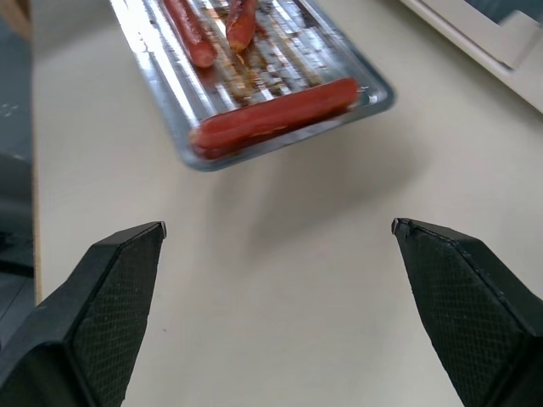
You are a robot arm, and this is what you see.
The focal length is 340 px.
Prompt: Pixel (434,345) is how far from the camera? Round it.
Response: 8 centimetres

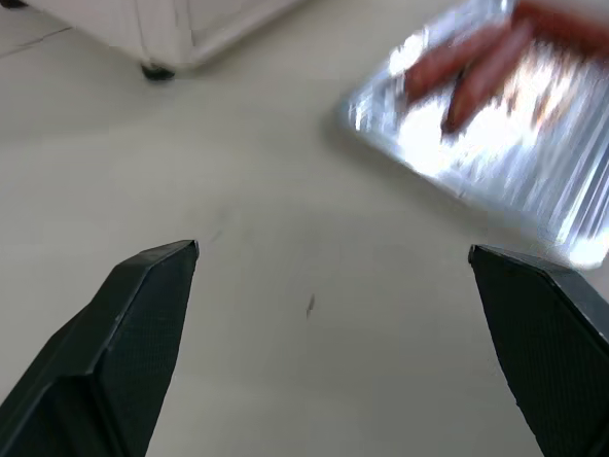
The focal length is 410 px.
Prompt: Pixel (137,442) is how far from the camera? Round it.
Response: 7 centimetres

